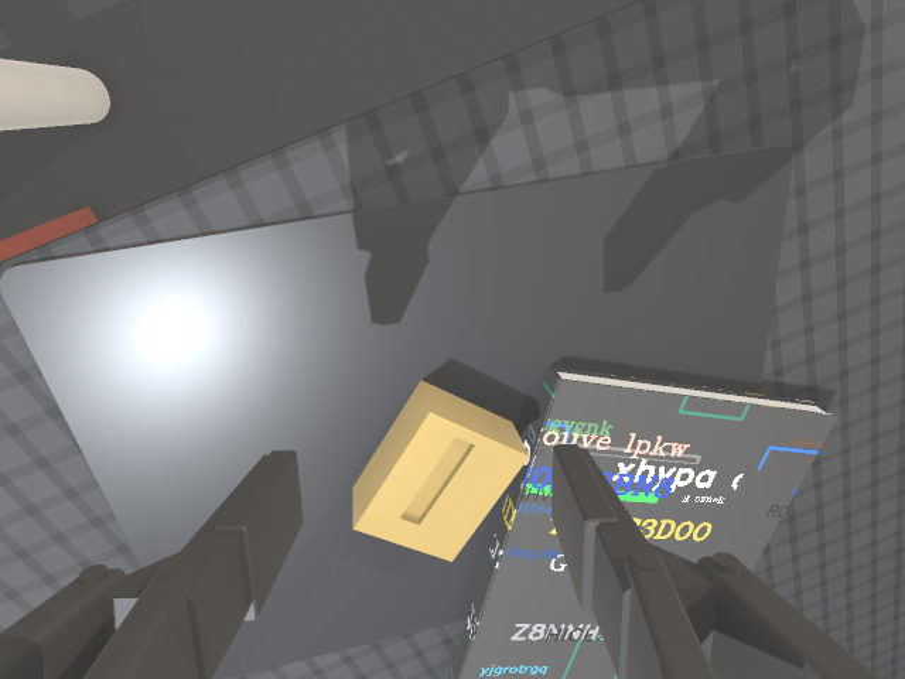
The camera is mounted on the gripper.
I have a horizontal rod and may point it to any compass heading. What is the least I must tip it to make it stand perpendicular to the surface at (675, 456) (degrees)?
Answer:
90
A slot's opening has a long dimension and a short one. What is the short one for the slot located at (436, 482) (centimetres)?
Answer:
1.0
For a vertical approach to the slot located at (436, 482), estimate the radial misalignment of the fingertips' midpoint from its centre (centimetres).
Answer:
4.7
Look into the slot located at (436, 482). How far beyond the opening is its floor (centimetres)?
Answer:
0.4
